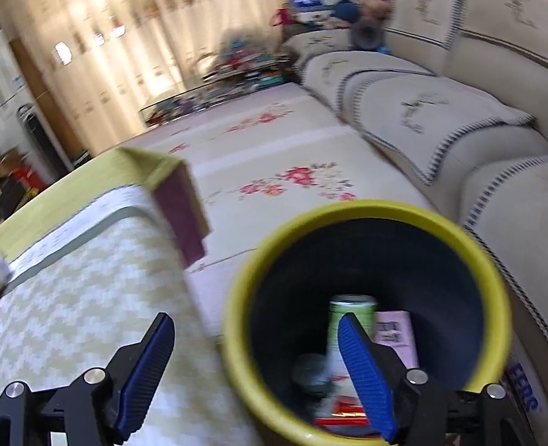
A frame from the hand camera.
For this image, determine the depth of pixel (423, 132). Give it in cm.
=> 81.0
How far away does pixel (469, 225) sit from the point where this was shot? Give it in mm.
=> 640
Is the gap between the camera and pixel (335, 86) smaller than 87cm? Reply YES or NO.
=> NO
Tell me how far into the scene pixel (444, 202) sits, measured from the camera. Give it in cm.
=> 79.3
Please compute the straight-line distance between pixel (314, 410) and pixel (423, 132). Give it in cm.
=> 83.0
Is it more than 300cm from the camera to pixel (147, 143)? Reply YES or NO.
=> NO
